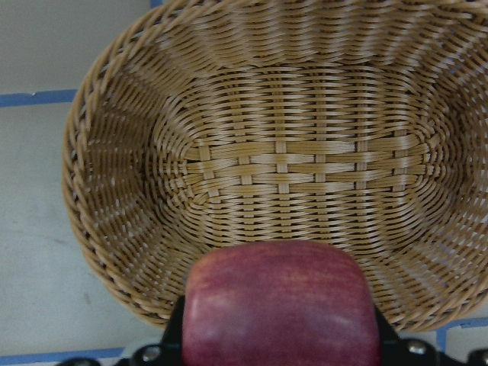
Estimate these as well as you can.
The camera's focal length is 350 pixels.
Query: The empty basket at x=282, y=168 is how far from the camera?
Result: 28.9 centimeters
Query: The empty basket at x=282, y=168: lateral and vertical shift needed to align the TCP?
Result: Right: 1.8 centimeters and up: 5.5 centimeters
